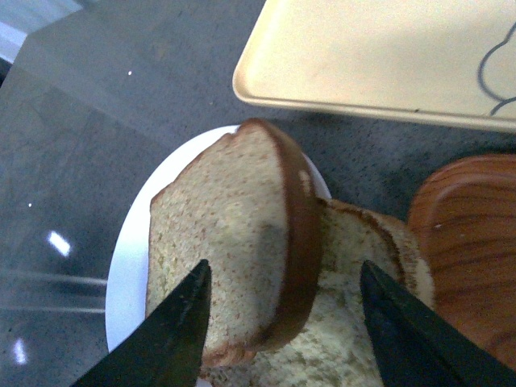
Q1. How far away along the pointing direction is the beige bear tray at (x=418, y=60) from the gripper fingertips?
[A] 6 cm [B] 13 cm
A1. [B] 13 cm

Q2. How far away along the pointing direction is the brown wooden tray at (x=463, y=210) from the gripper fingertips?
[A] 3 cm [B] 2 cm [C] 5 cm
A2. [C] 5 cm

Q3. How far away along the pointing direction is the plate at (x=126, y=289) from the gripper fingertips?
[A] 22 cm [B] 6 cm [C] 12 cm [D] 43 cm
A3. [C] 12 cm

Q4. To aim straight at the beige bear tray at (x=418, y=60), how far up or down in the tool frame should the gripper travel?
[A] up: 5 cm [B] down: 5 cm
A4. [A] up: 5 cm

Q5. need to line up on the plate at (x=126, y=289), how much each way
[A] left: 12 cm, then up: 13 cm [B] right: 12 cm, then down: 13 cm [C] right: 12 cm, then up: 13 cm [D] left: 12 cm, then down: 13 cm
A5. [D] left: 12 cm, then down: 13 cm

